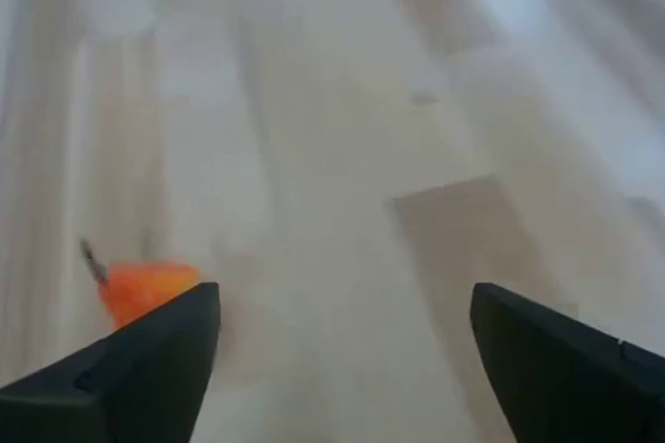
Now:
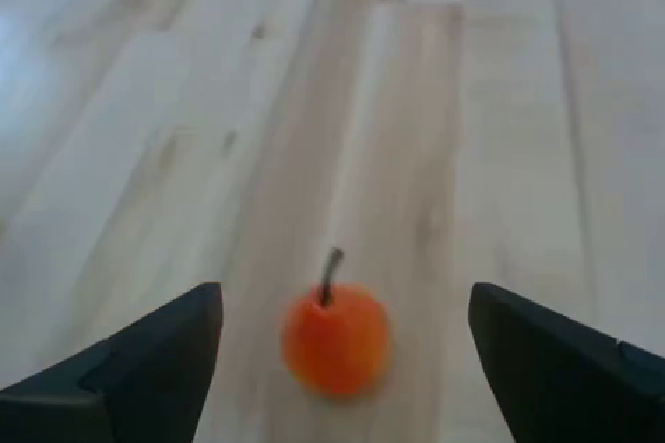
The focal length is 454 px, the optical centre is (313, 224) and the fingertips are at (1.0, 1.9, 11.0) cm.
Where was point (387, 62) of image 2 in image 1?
[95, 95]
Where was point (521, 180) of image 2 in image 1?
[221, 166]
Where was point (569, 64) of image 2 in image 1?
[245, 58]
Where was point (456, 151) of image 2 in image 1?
[163, 154]
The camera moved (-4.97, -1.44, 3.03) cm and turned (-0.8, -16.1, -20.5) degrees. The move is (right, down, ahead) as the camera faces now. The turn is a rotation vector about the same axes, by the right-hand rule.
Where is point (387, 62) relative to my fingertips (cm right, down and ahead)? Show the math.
Match in image 1: (95, 95)
Lens distortion: small
Corrected for the turn = (95, 95) rotated by (0.8, 16.1, 20.5) degrees = (288, 56)
Disparity in x = 288 - 387 = -99 px
Pixels from centre = 288 - 313 = -25 px
Depth = (focal length * move right - pixels from centre * move ahead) / disparity = (454 * (-4.97) - (-25) * 3.03) / (-99) = (-2256.38 - (-75.75)) / (-99) = -2180.63 / (-99) = 22.0 cm
Right of the camera = (x - centre x) * depth / focal length = (387 - 313) * 22.0 / 454 = 3.6 cm
Down from the camera = (y - centre y) * depth / focal length = (62 - 224) * 22.0 / 454 = -7.9 cm
Offset = (right, down, depth) - fingertips = (3.6, -7.9, 22.0) - (1.0, 1.9, 11.0) = (2.6, -9.8, 11.0) cm
Between the fingers? no
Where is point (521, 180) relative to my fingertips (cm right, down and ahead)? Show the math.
Match in image 1: (221, 166)
Lens distortion: small
Corrected for the turn = (221, 166) rotated by (0.8, 16.1, 20.5) degrees = (374, 155)
Disparity in x = 374 - 521 = -147 px
Pixels from centre = 374 - 313 = 61 px
Depth = (focal length * move right - pixels from centre * move ahead) / disparity = (454 * (-4.97) - 61 * 3.03) / (-147) = (-2256.38 - 184.83) / (-147) = -2441.21 / (-147) = 16.6 cm
Right of the camera = (x - centre x) * depth / focal length = (521 - 313) * 16.6 / 454 = 7.6 cm
Down from the camera = (y - centre y) * depth / focal length = (180 - 224) * 16.6 / 454 = -1.6 cm
Offset = (right, down, depth) - fingertips = (7.6, -1.6, 16.6) - (1.0, 1.9, 11.0) = (6.6, -3.5, 5.6) cm
Between the fingers? no
